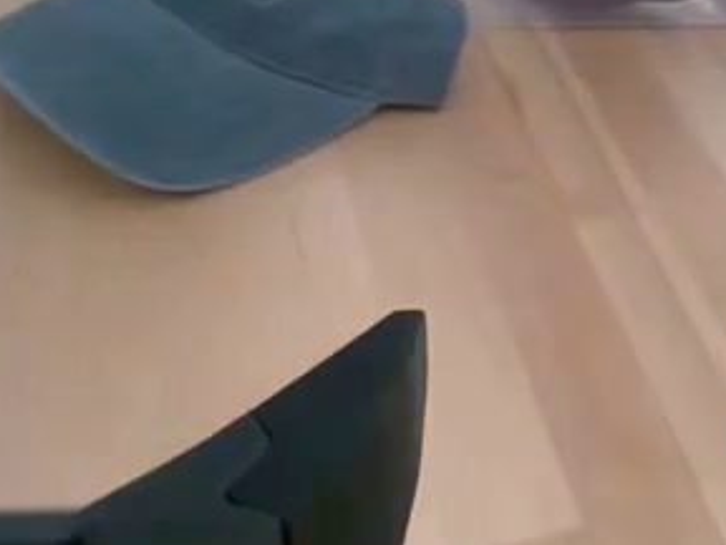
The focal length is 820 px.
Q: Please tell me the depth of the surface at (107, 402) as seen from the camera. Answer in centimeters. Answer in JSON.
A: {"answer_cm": 30.1}
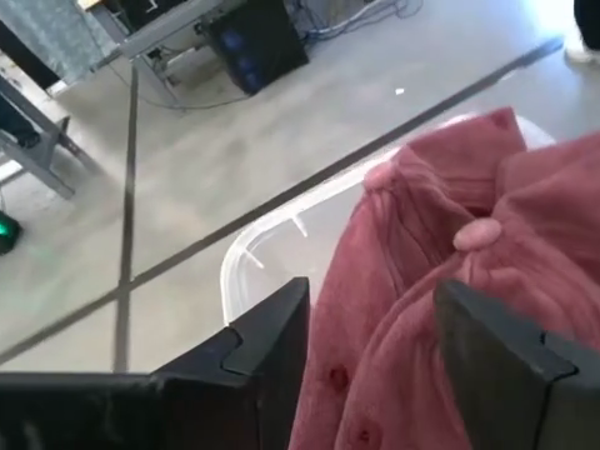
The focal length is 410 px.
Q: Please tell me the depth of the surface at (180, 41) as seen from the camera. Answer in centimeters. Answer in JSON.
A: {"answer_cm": 280.6}
